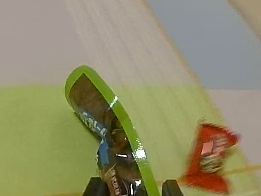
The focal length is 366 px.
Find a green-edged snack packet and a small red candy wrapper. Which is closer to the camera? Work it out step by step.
Green-edged snack packet: at (119, 160), depth: about 15.0 cm
Small red candy wrapper: at (209, 157), depth: about 20.8 cm
Compare the depths: 15.0 < 20.8
Closer to the camera: green-edged snack packet
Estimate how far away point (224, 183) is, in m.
0.210
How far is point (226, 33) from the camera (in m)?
0.337
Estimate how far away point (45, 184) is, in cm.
17.0
